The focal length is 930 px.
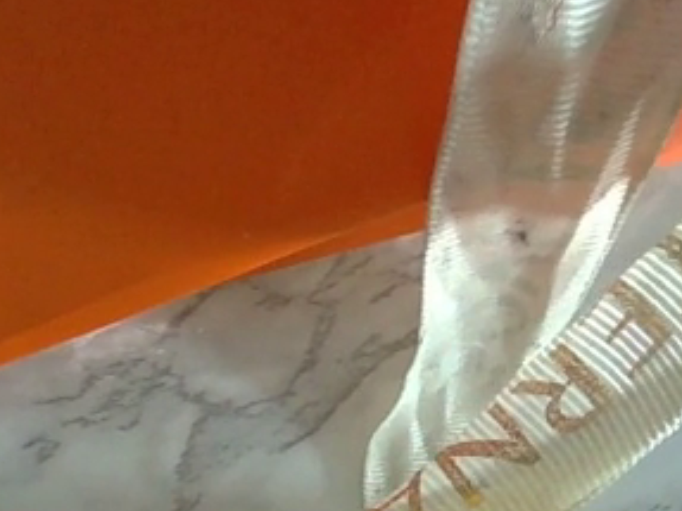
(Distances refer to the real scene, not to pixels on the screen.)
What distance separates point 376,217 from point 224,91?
0.021m

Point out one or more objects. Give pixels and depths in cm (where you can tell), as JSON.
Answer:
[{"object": "orange paper cone", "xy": [110, 43]}, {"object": "cream ribbon", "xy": [621, 341], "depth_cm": 8.1}]

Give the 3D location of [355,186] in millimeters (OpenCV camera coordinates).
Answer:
(2, -7, 102)

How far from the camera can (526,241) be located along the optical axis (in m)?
0.097

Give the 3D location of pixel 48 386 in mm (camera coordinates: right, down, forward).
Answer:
(-36, 16, 117)

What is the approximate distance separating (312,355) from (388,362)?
1.0 centimetres

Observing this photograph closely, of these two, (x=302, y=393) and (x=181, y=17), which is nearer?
(x=181, y=17)

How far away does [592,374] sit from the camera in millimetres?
81

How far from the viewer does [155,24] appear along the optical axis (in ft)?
0.306

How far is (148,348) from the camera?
0.117 m

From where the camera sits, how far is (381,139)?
0.331ft

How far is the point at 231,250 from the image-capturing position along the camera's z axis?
0.102 meters

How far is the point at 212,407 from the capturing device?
122 mm

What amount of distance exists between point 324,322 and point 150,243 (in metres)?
0.029

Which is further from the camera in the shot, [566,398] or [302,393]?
[302,393]

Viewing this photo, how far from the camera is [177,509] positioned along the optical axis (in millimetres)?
128
